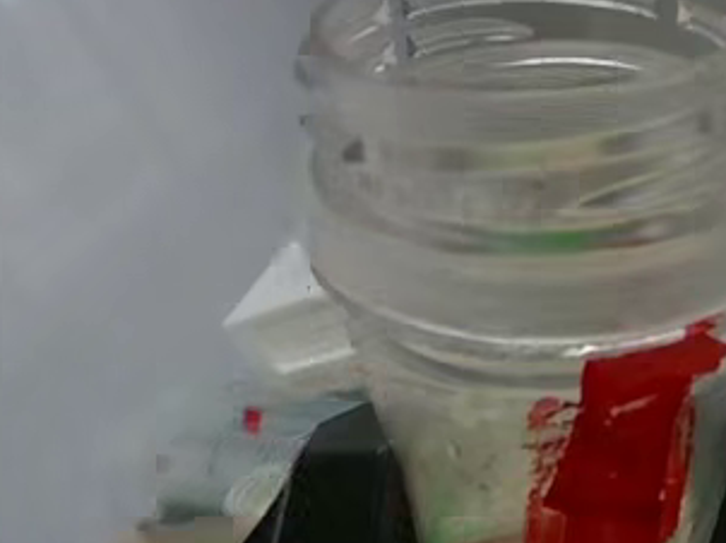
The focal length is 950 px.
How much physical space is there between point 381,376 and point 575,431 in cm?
1.5

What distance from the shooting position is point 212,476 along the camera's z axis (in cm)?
53.5

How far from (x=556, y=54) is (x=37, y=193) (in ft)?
2.56

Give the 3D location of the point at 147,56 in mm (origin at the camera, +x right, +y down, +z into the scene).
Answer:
(-193, -194, 897)

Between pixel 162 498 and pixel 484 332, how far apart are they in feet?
1.74

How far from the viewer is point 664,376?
62mm

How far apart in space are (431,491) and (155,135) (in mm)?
848

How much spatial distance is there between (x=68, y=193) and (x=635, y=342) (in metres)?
0.81

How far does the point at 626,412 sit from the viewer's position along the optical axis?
0.207 feet

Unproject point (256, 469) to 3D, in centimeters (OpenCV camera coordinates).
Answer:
(-5.8, 11.0, 52.8)

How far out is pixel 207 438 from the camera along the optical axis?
0.55 metres

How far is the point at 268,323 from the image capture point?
63.1cm

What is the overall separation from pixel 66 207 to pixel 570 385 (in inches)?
31.53

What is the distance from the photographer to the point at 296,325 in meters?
0.62

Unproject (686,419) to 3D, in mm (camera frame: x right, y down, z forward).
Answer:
(23, 10, 64)

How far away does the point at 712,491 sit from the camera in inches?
2.87

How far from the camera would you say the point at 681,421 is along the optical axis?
0.06 metres

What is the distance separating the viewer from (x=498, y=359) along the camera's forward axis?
0.06 metres
